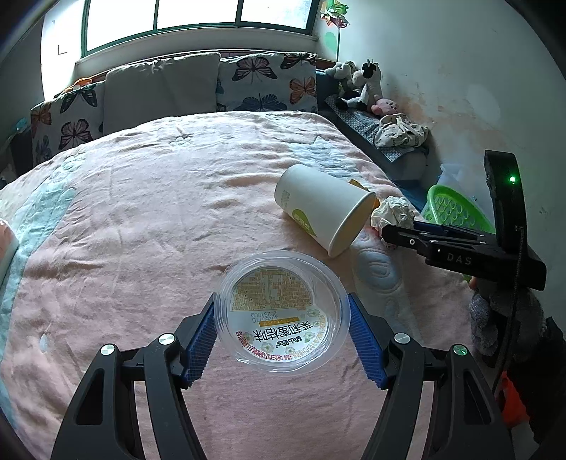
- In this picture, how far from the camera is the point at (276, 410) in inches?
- 4.7 in
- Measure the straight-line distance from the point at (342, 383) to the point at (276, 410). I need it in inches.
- 2.2 in
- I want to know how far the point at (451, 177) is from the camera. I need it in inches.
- 22.1 in
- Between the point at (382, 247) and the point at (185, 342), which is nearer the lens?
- The point at (185, 342)
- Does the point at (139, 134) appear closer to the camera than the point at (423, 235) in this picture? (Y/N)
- N
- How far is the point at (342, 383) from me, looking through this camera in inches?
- 5.4 in
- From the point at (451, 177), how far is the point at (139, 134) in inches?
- 35.3 in
